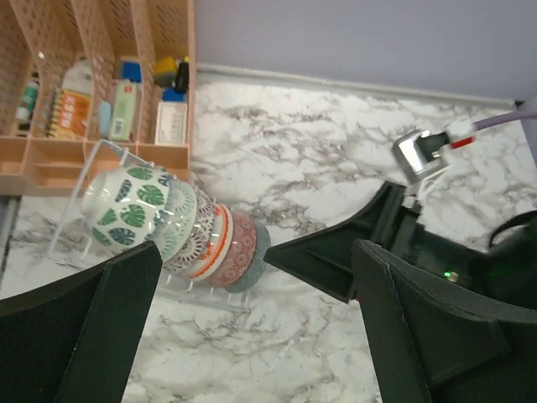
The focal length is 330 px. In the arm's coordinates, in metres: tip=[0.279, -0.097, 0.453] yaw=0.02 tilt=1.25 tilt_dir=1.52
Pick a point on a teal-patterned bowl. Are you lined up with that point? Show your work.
Teal-patterned bowl: pixel (256, 269)
Going straight down, the gripper lands at: (216, 310)
Gap right in the picture ≈ 0.049 m
Gap up in the picture ≈ 0.048 m
Picture right, in the arm's axes = (cos(yaw), sin(yaw)) = (cos(0.02), sin(0.02)) = (1.000, 0.020)
Picture up, in the arm's axes = (-sin(yaw), cos(yaw)) = (-0.020, 1.000)
Move = gap right × picture right + gap up × picture up = 0.049 × (1.000, 0.020) + 0.048 × (-0.020, 1.000) = (0.048, 0.049) m
Goal = tip + move = (0.279, -0.097) + (0.048, 0.049) = (0.327, -0.048) m
Length of the move = √(0.048² + 0.049²) = 0.069 m
Lined up (within 0.02 m)? 0.069 ≥ 0.02, so no
